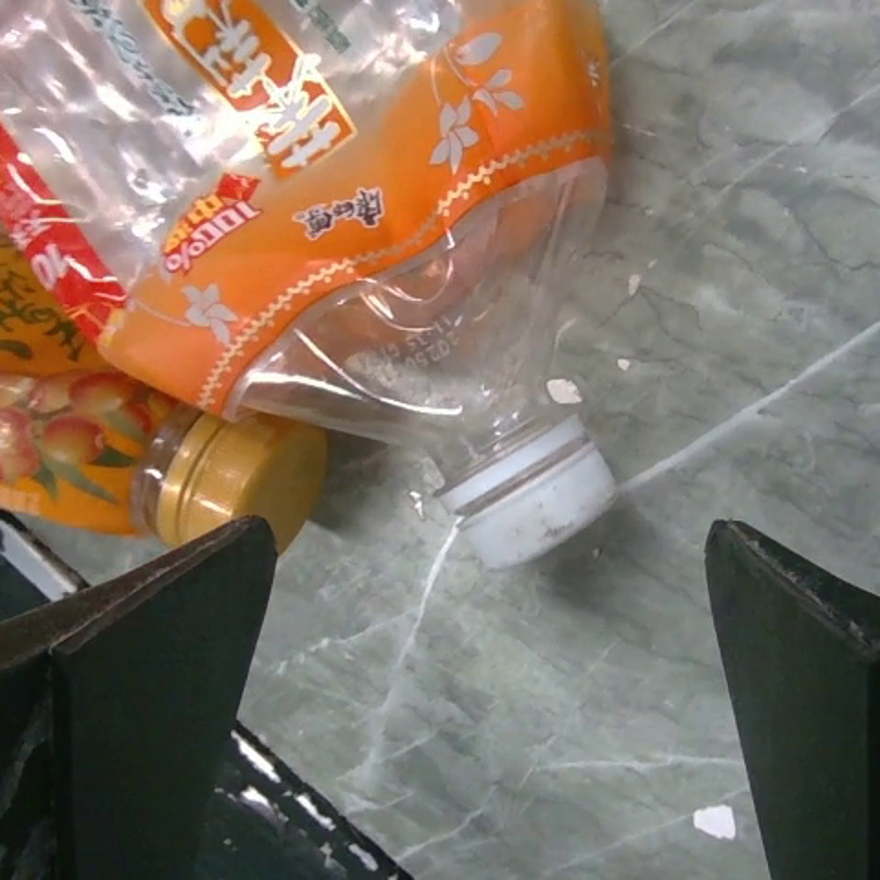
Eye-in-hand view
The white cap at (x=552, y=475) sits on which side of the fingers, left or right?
Right
